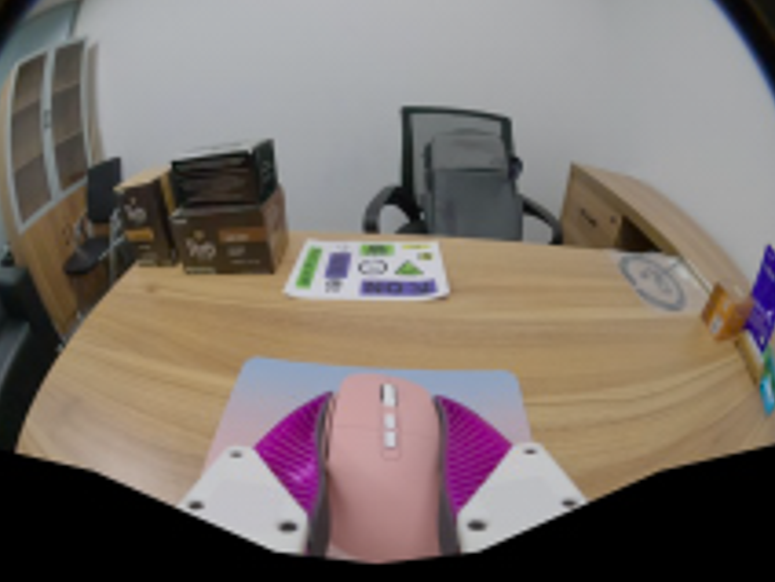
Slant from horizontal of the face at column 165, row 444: 0°
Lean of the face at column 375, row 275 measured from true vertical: 89°
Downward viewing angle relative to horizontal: 38°
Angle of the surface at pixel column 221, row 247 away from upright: 2°
